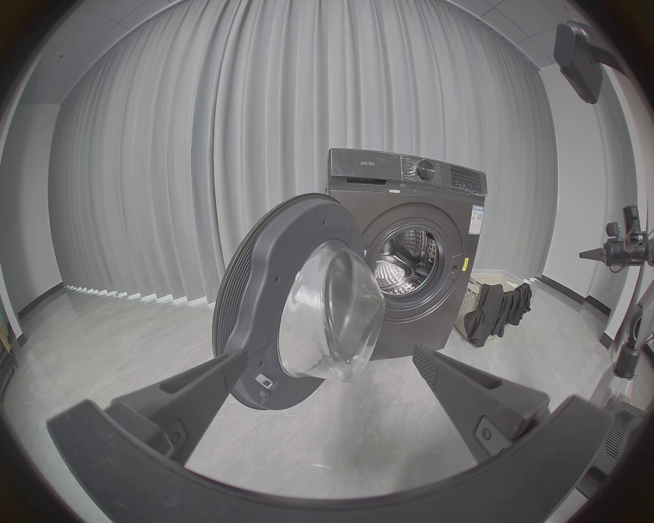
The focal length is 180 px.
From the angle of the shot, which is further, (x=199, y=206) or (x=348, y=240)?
(x=199, y=206)

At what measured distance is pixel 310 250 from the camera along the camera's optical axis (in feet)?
0.897

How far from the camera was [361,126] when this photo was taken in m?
0.889

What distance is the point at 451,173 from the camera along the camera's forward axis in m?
0.478

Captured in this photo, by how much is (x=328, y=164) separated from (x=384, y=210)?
0.218 metres

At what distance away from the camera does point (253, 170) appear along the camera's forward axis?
915 millimetres

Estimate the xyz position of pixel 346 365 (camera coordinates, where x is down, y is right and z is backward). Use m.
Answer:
(0.161, 0.031, -0.249)

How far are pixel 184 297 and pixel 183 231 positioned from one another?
1.753 feet

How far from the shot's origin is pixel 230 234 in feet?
3.303

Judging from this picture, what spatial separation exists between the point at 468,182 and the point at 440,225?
189 mm

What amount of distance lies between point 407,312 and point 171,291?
1.601 metres

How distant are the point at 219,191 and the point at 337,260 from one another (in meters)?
0.965

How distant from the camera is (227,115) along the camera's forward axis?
766 millimetres

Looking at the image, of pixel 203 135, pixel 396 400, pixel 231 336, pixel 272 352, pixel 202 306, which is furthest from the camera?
pixel 202 306

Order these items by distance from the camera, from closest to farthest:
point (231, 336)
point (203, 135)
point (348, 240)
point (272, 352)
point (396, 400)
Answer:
point (231, 336) → point (272, 352) → point (348, 240) → point (396, 400) → point (203, 135)

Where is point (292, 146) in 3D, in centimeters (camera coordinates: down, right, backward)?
(-66.0, -19.6, -90.6)

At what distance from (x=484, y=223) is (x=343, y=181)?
138.6 centimetres

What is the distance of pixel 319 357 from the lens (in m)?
0.244

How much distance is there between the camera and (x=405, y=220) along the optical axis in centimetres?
53.7

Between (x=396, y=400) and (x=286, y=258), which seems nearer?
(x=286, y=258)

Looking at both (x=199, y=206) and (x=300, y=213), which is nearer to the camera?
(x=300, y=213)

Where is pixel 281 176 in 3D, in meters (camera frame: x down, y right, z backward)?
(-0.475, -0.255, -0.927)

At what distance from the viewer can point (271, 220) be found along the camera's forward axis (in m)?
0.225
